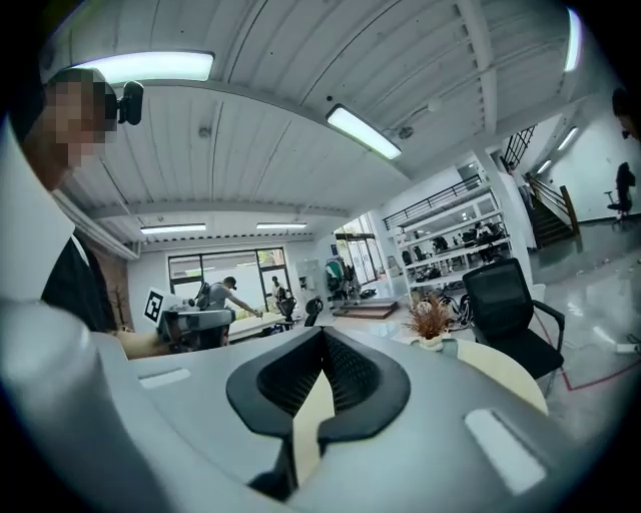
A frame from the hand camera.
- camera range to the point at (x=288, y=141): 160 centimetres
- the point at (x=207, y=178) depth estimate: 174 centimetres
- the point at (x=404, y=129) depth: 129 centimetres
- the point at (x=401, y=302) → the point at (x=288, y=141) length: 385 centimetres
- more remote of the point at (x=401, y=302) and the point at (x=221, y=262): The point at (x=221, y=262)
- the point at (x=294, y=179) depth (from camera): 240 centimetres
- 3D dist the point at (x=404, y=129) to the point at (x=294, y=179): 178 centimetres
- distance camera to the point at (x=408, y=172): 278 centimetres
